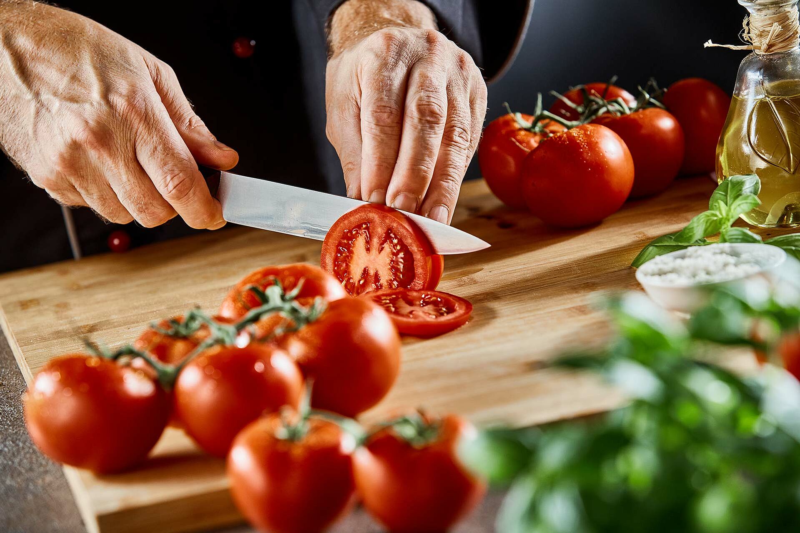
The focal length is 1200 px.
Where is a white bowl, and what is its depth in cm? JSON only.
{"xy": [746, 282], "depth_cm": 58.7}
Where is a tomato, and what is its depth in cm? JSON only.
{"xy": [94, 413], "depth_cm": 51.2}
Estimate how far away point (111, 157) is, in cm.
70.4
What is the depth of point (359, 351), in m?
0.542
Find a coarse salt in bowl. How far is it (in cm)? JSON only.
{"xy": [706, 271], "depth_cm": 60.5}
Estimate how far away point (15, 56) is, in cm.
72.2
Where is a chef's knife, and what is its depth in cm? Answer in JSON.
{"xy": [314, 212], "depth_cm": 71.2}
